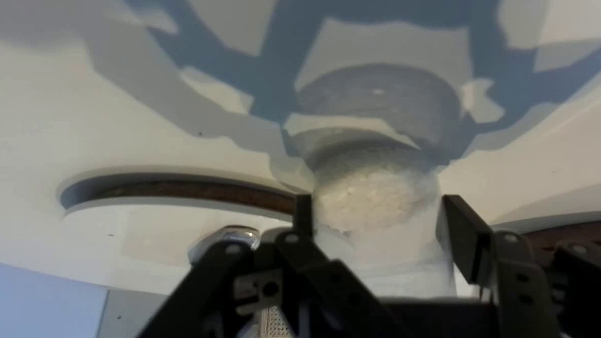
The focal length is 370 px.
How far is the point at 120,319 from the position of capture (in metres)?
1.990

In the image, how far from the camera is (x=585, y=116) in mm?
129

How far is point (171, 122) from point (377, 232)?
9.5cm

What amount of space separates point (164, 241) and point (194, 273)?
0.553 ft

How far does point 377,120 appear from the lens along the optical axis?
0.138m

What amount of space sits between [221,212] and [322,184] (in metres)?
0.062

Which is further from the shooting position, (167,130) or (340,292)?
(167,130)

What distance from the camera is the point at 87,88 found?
5.14 inches

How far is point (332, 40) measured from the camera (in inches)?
4.10

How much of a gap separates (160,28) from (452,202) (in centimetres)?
12.2

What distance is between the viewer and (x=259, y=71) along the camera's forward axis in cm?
11.7

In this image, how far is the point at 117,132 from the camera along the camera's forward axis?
0.157 metres

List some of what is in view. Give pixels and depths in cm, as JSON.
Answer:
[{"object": "colourless cup", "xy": [381, 239], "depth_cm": 15.4}]

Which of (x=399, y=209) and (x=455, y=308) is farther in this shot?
(x=399, y=209)

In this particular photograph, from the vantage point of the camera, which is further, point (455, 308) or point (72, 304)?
point (72, 304)

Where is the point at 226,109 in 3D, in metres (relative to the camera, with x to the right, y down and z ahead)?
(-0.027, -0.022, 0.138)

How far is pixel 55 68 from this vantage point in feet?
0.401

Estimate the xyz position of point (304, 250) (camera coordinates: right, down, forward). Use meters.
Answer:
(0.001, 0.025, 0.115)
